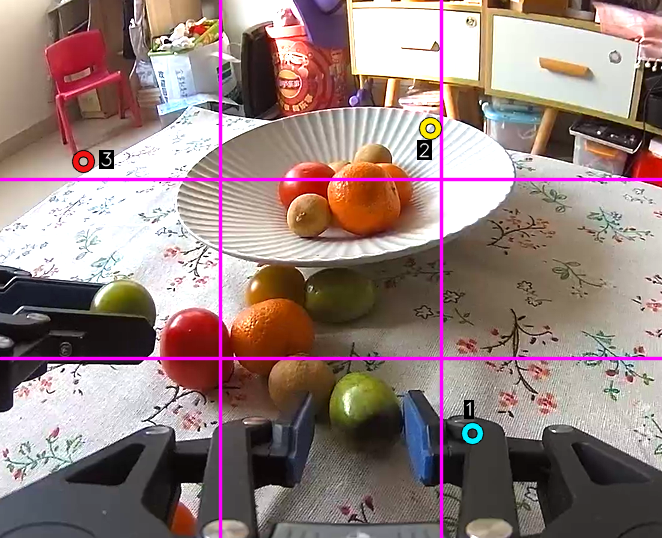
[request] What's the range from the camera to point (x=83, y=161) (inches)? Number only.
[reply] 59.5
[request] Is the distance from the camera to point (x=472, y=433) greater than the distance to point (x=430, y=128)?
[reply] No.
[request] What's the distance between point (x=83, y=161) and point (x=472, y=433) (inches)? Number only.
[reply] 70.7
